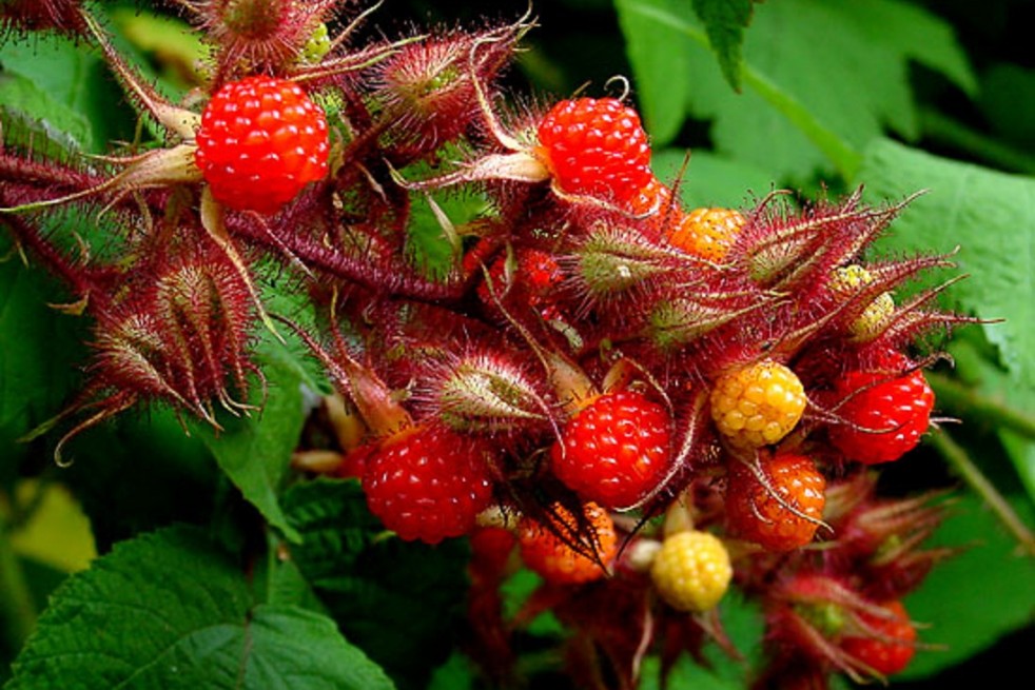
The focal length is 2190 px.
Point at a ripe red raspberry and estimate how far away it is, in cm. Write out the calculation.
Location: (260, 143)
Edge pixels: (228, 207), (293, 82)
Apparent size = sqrt((293 - 228)**2 + (207 - 82)**2) = 141 px
Actual size ~ 1.2 cm
Depth = focal length * actual size / apparent size = 2190 * 1.2 / 141 = 18.6 cm
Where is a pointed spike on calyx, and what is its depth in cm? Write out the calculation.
Location: (806, 238)
Edge pixels: (733, 255), (899, 211)
Apparent size = sqrt((899 - 733)**2 + (255 - 211)**2) = 172 px
Actual size ~ 1.5 cm
Depth = focal length * actual size / apparent size = 2190 * 1.5 / 172 = 19.1 cm
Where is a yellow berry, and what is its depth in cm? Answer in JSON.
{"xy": [758, 403], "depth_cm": 18.0}
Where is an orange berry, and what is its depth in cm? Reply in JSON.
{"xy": [561, 549], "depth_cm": 21.9}
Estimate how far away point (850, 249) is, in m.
0.188
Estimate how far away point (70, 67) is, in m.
0.240
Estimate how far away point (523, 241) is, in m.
0.190
